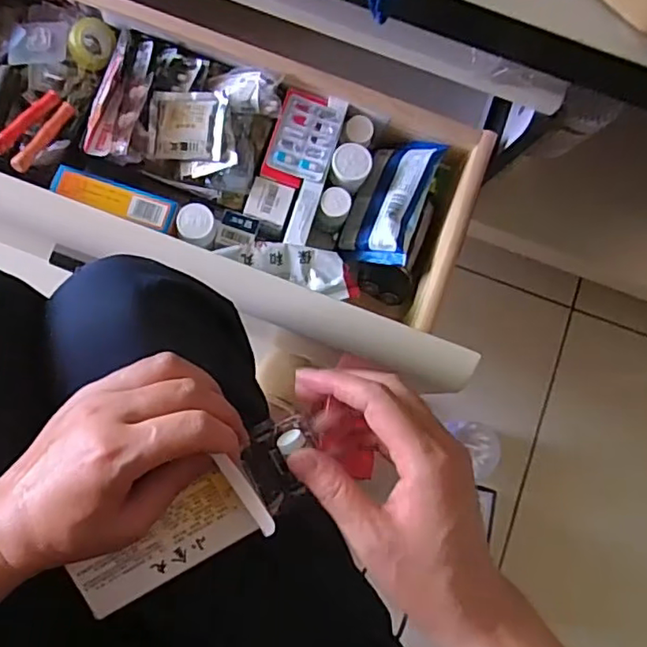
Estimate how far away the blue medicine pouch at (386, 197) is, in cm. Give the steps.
Opposite edges: (412, 142), (368, 263)
Actual span ≈ 13.1 cm
Span in pixels = √((412 − 368)² + (263 − 142)²) = 129 px
Focal length ≈ 590 px
Distance = focal length × actual span / span in pixels = 590 × 13.1 / 129 = 59.9 cm
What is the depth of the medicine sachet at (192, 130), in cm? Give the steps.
Opposite edges: (148, 126), (223, 126)
Actual span ≈ 7.3 cm
Span in pixels = 223 − 148 = 75 px
Distance = focal length × actual span / span in pixels = 590 × 7.3 / 75 = 57.4 cm
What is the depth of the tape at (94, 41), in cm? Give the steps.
Opposite edges: (92, 16), (92, 72)
Actual span ≈ 5.7 cm
Span in pixels = 72 − 16 = 56 px
Distance = focal length × actual span / span in pixels = 590 × 5.7 / 56 = 60.1 cm
